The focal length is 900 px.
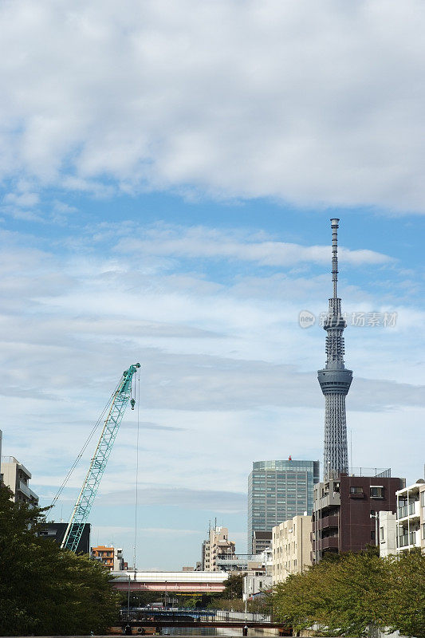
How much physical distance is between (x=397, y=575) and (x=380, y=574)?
8.67 metres

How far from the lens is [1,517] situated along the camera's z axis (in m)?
45.6

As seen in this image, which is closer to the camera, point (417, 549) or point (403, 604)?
point (403, 604)

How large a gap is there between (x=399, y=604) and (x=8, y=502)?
24.8m

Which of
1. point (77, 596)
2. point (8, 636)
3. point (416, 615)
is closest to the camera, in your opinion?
point (8, 636)

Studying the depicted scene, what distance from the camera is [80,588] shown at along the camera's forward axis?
71.9 m

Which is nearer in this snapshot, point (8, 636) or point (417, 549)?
point (8, 636)

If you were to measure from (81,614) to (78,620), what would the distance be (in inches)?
345

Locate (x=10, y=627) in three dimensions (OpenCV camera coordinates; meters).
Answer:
(-9.65, 14.74, 43.06)

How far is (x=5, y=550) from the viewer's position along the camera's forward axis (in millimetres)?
43906

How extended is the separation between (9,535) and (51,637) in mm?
5325

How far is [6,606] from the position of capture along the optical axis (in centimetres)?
4300

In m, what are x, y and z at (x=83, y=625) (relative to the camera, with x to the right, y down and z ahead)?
(-9.05, 21.49, 63.12)

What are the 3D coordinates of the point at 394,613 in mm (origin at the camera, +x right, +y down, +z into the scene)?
(11286, 18290, 55906)

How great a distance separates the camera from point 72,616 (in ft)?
172

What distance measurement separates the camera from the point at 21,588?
4509cm

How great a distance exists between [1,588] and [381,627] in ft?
128

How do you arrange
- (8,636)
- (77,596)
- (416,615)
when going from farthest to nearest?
(77,596) > (416,615) > (8,636)

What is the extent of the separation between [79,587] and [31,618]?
1088 inches

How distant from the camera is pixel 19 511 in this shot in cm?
4888

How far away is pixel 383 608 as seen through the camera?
60594 mm

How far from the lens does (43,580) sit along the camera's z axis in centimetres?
4625

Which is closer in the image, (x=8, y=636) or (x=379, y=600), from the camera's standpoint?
(x=8, y=636)
